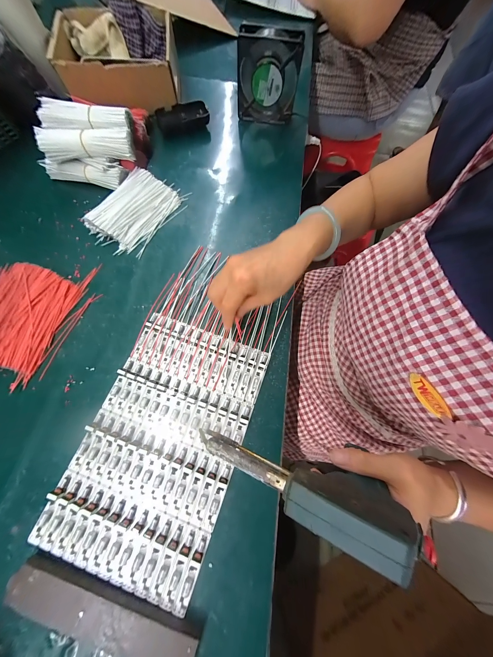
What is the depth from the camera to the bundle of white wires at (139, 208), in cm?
37.6
